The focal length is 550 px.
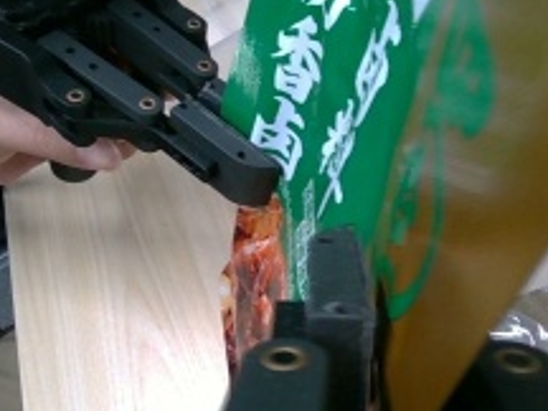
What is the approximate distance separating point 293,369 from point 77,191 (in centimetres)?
32.0

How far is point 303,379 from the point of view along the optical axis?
64 mm

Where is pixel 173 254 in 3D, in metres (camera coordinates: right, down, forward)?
(-0.053, 0.027, 0.297)

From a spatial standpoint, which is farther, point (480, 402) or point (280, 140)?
point (280, 140)

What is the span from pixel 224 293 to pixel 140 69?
10.9 cm

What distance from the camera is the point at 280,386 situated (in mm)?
63

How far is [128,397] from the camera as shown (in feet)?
0.838

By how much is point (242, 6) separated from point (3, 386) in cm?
32.3

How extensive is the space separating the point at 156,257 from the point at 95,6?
0.435ft

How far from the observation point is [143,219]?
322 millimetres

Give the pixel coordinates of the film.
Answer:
[371, 77]

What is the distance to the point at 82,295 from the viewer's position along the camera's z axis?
11.97 inches

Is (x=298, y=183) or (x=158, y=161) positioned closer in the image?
(x=298, y=183)

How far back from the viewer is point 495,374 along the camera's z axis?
65mm

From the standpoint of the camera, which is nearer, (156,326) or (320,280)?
(320,280)

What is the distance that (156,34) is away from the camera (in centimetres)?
21.6

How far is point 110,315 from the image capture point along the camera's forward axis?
0.288 meters

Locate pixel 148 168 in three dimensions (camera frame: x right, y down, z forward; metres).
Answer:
(-0.076, -0.022, 0.346)
